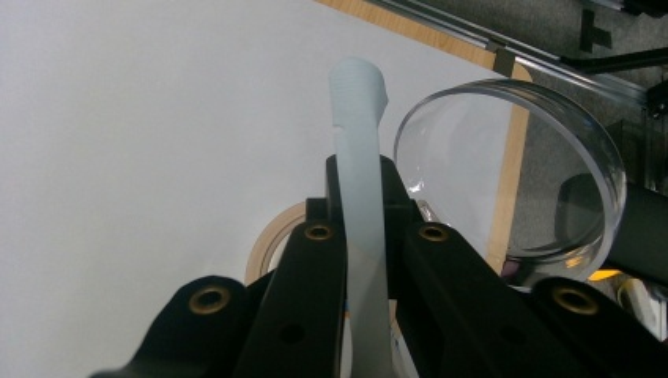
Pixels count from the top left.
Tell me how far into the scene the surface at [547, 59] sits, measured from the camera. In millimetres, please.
1137
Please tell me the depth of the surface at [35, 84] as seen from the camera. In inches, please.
9.9
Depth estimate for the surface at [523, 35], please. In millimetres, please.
1159
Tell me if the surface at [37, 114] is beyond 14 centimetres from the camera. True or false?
True
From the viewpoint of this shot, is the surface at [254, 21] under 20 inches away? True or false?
True
